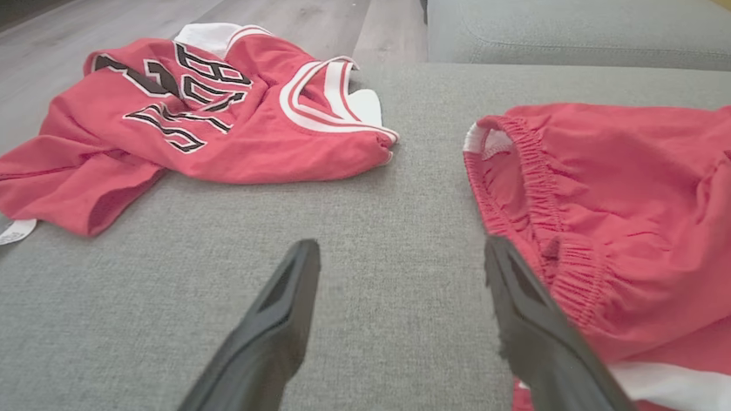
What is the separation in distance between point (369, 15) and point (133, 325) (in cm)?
197.4

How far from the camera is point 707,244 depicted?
0.535ft

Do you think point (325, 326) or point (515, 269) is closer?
point (515, 269)

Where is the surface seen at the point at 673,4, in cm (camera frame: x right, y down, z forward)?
(55.3, -36.4, 71.7)

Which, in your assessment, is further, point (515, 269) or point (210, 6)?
point (210, 6)

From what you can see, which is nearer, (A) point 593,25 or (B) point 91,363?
(B) point 91,363

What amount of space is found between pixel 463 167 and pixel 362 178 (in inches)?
2.72

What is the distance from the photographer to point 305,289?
0.092 meters

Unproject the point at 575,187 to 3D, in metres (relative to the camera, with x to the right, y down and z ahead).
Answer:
(0.121, -0.010, 0.236)

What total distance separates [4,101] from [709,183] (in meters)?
1.718

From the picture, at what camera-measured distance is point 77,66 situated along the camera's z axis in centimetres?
152.4

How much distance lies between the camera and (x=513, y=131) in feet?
0.776

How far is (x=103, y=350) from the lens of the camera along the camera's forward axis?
0.681 ft

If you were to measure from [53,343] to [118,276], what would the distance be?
4.3cm

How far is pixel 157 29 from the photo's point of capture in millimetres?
1841

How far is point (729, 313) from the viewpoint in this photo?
0.564 feet

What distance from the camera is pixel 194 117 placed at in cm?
34.4

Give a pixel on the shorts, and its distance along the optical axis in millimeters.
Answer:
[714, 221], 172 millimeters
